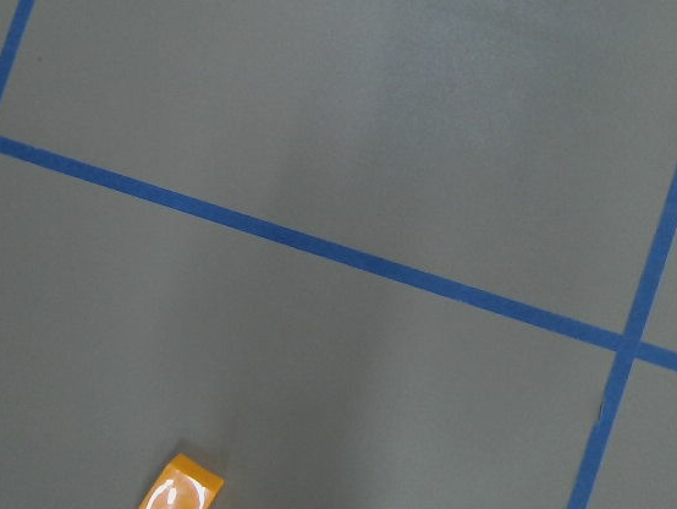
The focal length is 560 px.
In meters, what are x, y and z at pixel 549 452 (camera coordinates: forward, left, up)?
(0.316, -0.117, -0.110)

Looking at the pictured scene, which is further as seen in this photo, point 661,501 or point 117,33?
point 117,33

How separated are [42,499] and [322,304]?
203 mm

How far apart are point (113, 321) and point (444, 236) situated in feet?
0.658

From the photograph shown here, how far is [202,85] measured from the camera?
0.337 metres

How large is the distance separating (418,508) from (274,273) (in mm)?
156

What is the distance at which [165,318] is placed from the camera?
1.085ft

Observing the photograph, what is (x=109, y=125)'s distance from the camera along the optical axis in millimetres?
338

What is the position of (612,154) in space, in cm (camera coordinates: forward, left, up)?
(32.2, -15.4, 5.6)

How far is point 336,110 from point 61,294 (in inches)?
7.74

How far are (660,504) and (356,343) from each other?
0.189 metres

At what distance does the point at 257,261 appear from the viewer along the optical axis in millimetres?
329

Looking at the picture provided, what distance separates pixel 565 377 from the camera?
317mm

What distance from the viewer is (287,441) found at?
0.324 meters

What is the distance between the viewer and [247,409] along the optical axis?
326mm

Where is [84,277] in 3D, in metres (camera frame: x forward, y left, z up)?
(0.334, 0.151, -0.014)

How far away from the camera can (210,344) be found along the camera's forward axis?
0.329 m

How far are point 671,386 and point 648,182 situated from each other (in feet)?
0.372

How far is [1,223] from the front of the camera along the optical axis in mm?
339
